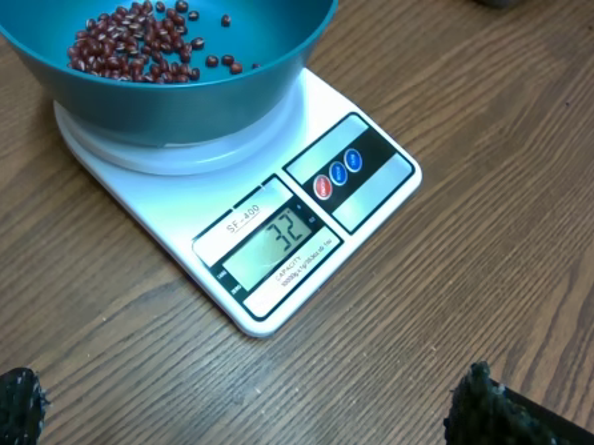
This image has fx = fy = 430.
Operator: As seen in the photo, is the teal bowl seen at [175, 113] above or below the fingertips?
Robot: The teal bowl seen at [175, 113] appears above the fingertips in the photo.
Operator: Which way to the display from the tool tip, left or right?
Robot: For the display, it's right.
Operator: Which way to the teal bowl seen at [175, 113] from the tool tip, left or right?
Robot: For the teal bowl, it's left.
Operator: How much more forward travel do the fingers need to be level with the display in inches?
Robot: 5.6 inches.
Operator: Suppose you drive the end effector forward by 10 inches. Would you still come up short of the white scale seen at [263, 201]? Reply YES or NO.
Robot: NO
